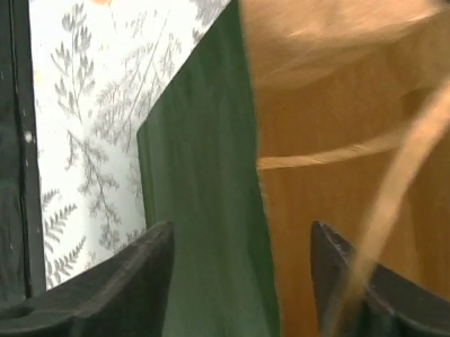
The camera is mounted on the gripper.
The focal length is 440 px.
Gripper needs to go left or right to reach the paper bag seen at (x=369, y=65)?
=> Right
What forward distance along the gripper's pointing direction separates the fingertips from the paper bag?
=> 4.8 inches
